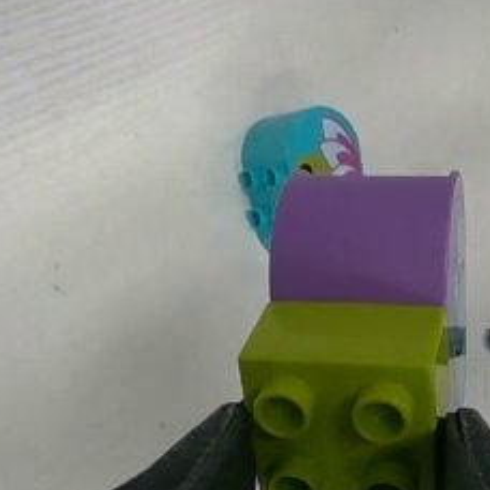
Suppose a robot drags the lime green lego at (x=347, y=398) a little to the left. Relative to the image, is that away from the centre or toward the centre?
toward the centre

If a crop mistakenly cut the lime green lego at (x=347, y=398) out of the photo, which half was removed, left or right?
right

